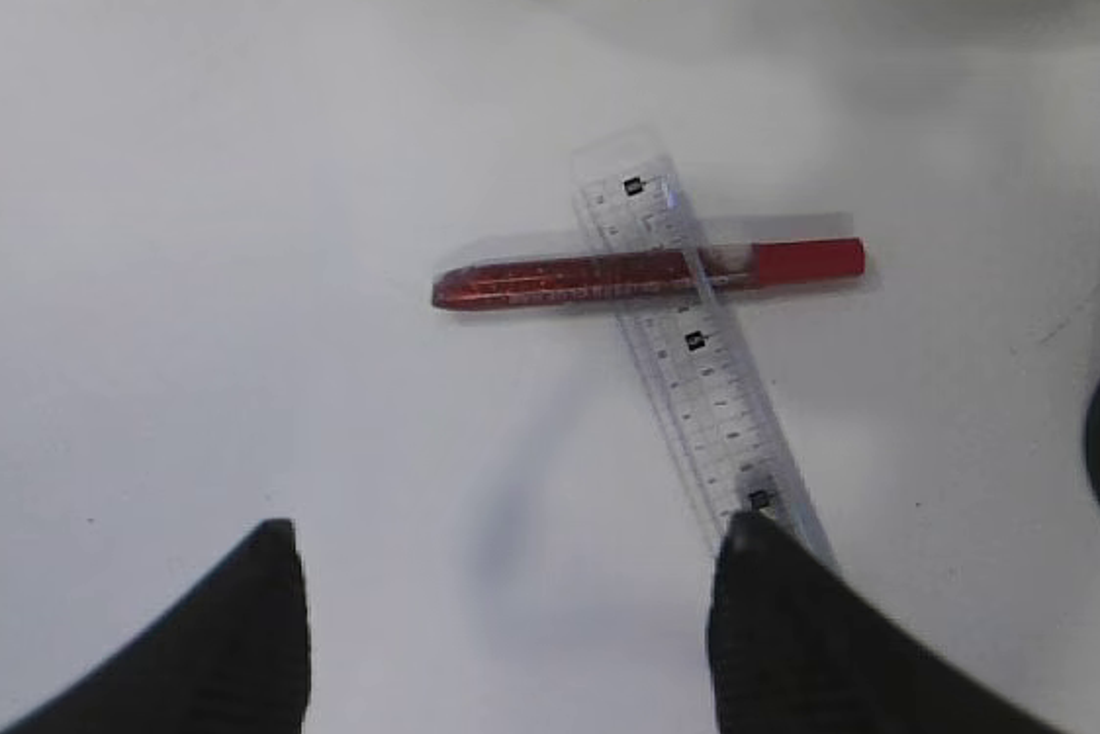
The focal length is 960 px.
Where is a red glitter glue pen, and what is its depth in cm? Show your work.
Position in the image: (646, 271)
Edge pixels: (432, 291), (864, 258)
Apparent span = sqrt((864 - 432)^2 + (291 - 258)^2) = 433 px
Physical span ≈ 13.0 cm
Depth = focal length * physical span / apparent span = 960 * 13.0 / 433 = 28.8 cm
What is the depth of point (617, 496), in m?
0.295
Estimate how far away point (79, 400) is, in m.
0.306
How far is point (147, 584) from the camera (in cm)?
30.0
